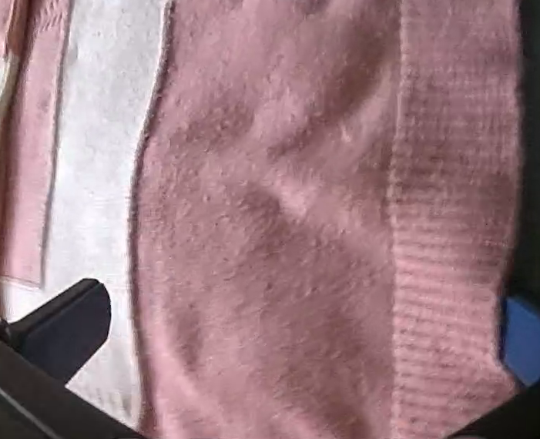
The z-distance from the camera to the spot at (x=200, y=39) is 23 centimetres.
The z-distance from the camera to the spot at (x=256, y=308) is 19 centimetres.
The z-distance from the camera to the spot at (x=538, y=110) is 14 centimetres.
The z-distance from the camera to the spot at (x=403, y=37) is 16 centimetres.
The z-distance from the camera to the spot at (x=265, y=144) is 20 centimetres.
